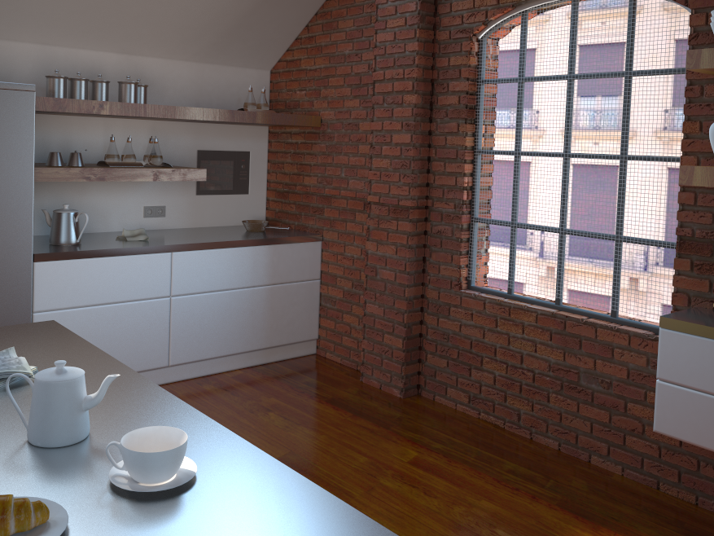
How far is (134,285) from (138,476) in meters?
3.11

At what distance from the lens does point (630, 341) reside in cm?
347

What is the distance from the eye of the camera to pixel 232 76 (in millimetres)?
5223

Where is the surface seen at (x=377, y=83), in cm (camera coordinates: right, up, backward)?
(13, 115, -439)

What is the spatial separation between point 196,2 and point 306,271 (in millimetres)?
1963

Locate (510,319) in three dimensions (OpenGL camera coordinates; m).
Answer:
(0.83, -0.27, -3.98)

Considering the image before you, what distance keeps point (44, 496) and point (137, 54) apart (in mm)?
4030

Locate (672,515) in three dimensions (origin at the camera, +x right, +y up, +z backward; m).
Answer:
(1.33, -1.03, -3.22)

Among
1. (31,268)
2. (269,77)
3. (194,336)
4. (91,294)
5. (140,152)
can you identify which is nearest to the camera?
(31,268)

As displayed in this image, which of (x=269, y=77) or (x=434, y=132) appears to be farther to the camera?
(x=269, y=77)

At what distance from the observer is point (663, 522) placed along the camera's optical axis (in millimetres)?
3152

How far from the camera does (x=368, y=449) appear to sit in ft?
12.2

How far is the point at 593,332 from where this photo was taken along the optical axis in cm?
359

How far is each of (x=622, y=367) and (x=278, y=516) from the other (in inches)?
105

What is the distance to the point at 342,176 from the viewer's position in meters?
4.92

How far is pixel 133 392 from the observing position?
1.74 metres

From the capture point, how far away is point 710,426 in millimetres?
2885

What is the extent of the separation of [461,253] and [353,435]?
118cm

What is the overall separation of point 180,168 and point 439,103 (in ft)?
5.44

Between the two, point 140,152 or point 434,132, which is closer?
point 434,132

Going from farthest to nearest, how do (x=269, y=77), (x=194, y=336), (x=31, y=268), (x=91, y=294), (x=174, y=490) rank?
(x=269, y=77)
(x=194, y=336)
(x=91, y=294)
(x=31, y=268)
(x=174, y=490)

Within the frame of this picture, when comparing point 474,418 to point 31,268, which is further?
point 474,418

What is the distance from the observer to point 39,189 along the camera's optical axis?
4.45 meters
